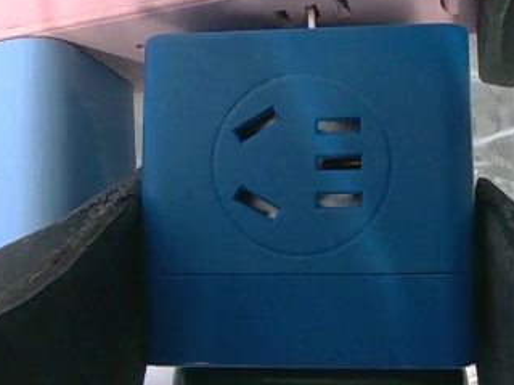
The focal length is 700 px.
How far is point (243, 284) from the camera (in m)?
0.12
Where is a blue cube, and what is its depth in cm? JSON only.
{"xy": [309, 143], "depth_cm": 11.9}
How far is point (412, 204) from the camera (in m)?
0.12
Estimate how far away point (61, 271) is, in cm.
9.1
